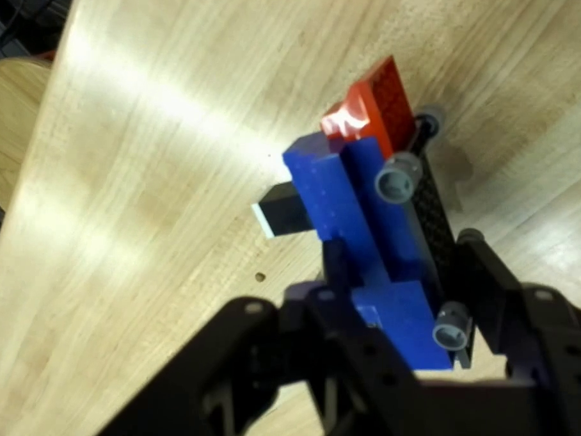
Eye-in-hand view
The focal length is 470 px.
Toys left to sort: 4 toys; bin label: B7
Query: Can you tell if the toy truck near (370, 212) is more than 24 cm away from the camera? Yes or no?
Result: No
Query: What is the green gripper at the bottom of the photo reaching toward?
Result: The gripper is black, not green, and it is reaching toward a toy built from plastic pieces.
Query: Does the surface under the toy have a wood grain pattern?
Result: Yes, the surface shows a pale wood grain.
Query: At what distance from the camera does the point at (338, 59) appear (cm)? Roughly is fine.
Result: Roughly 21 cm
Query: Depth to the point at (381, 51), please. In cm, please. Roughly is fine.
Result: Roughly 20 cm
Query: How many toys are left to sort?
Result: There are 4 toys left to sort.
Query: distance from camera to the point at (111, 64) (cm)? Roughly is fine.
Result: Roughly 25 cm
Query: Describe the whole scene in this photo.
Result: A black gripper reaches in from the bottom of the view toward a toy made of blue, red and black plastic pieces with grey round parts. The toy sits on a pale wooden surface with light reflecting off it. Some dark clutter is partly visible in the top left corner.
